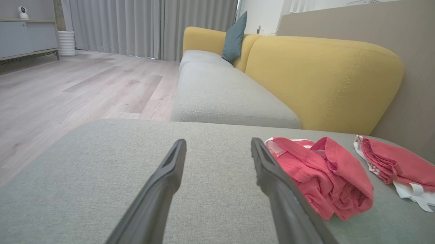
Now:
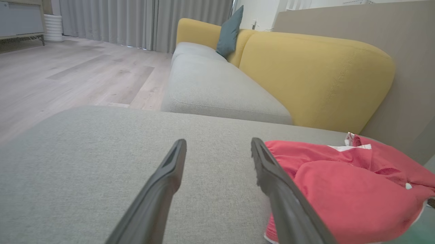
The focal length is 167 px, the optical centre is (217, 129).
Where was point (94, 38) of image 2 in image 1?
[104, 50]
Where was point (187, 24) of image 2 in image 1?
[193, 32]
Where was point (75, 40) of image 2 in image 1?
[87, 54]
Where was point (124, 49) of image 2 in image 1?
[133, 60]
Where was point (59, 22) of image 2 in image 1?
[72, 37]
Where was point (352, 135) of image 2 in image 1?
[361, 138]
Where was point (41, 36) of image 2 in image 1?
[56, 51]
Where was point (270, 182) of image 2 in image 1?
on the gripper
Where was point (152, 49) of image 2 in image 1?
[160, 58]
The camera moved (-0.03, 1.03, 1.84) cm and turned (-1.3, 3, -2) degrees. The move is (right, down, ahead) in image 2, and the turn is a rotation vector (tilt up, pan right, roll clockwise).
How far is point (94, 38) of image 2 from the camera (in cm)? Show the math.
Match in image 1: (104, 50)
Lens distortion: too large to triangulate
Depth by eye ~ 301.9 cm
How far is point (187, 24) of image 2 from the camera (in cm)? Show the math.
Match in image 1: (193, 32)
Lens distortion: small
Corrected for the turn = (193, 32) rotated by (1.3, -3, 2) degrees = (187, 25)
Disparity in y = 25 - 24 = 1 px, too small to triangulate
Depth by eye ~ 249.7 cm
